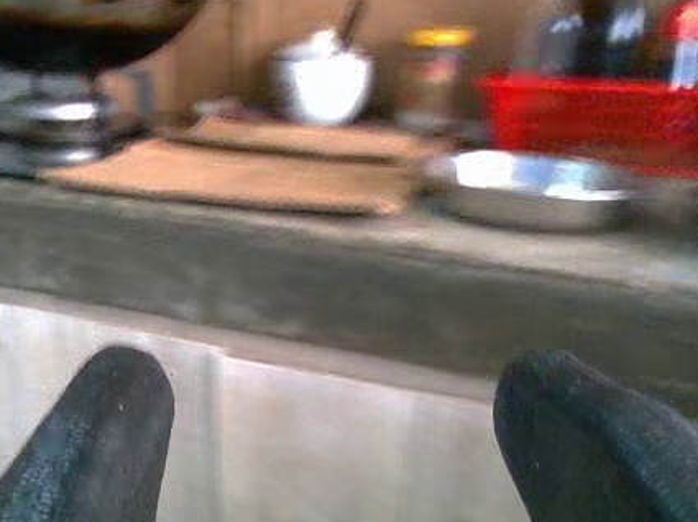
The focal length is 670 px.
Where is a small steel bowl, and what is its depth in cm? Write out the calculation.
Position in the image: (482, 196)
Edges: (428, 181), (629, 201)
Span in the image = sqrt((629 - 428)^2 + (201 - 181)^2) = 202 px
True span ≈ 12.8 cm
Depth = focal length * true span / span in the image = 670 * 12.8 / 202 = 42.5 cm
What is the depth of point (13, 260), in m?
0.52
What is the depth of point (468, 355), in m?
0.40
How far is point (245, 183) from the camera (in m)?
0.52
